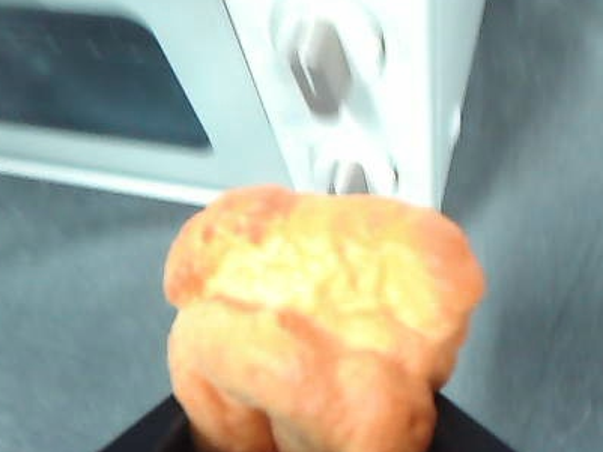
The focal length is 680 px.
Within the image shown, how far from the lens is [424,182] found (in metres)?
0.280

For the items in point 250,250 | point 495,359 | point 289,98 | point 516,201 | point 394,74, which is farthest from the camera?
point 516,201

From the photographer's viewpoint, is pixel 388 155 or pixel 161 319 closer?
pixel 388 155

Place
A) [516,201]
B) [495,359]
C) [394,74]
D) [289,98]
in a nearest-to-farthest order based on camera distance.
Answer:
[394,74]
[289,98]
[495,359]
[516,201]

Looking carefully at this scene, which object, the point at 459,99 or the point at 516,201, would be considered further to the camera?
the point at 516,201

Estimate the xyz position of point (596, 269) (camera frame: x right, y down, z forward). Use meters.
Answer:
(0.142, 0.021, 0.328)

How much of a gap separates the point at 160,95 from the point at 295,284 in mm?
200

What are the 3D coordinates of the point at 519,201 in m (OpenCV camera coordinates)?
(0.113, -0.012, 0.353)

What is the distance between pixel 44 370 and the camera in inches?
13.94

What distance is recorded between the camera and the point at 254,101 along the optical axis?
0.850 feet

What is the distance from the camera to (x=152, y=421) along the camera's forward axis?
0.104 meters

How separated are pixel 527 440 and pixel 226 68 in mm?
204

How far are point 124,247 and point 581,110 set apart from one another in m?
0.264

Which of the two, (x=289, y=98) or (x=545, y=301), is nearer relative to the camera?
(x=289, y=98)

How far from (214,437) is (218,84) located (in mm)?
182

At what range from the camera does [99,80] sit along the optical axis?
28.2 centimetres

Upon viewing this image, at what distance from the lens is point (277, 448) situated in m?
0.095

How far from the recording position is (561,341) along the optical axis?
0.314 meters

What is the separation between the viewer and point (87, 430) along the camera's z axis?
0.334 m

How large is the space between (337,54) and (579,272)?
0.185m

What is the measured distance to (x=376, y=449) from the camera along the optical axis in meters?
0.088

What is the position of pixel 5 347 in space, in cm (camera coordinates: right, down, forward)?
(-15.9, 6.6, 36.5)

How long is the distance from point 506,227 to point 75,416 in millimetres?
237
